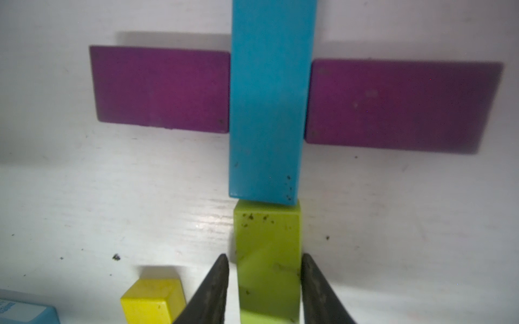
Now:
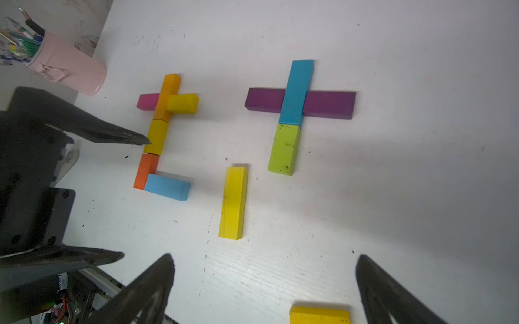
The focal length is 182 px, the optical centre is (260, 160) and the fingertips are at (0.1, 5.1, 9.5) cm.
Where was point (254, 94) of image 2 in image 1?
[117, 77]
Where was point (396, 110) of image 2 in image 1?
out of view
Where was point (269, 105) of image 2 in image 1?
[183, 119]
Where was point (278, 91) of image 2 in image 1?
[205, 61]
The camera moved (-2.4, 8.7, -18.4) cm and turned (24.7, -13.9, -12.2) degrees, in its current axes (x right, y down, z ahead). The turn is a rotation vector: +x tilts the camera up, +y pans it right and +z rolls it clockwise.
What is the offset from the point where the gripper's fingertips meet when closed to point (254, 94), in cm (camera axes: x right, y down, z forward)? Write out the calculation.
Match in image 1: (117, 77)
Lens distortion: small
Without the rotation = (117, 77) rotated by (-24.7, 13.9, 12.2) degrees = (197, 147)
Parallax in x = 197 - 254 = -57 px
Pixels from centre = 197 - 260 = -63 px
Depth = (focal length · move right - pixels from centre · move ahead) / parallax = (182 · (-2.4) - (-63) · (-18.4)) / (-57) = (-436.8 - 1159.2) / (-57) = -1596 / (-57) = 28.0 cm
Right of the camera ≈ -0.9 cm
Down from the camera ≈ -9.5 cm
From the fingertips = (right, down, depth) - fingertips = (-0.9, -9.5, 28.0) - (0.1, 5.1, 9.5) = (-1.0, -14.6, 18.5) cm
Between the fingers? no
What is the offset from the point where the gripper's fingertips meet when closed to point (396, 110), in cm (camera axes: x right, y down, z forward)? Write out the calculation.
Match in image 1: out of view, so can't triangulate
Depth by eye ≈ 21.2 cm
Right of the camera ≈ 15.9 cm
Down from the camera ≈ -5.5 cm
From the fingertips = (right, down, depth) - fingertips = (15.9, -5.5, 21.2) - (0.1, 5.1, 9.5) = (15.8, -10.6, 11.7) cm
Between the fingers? no
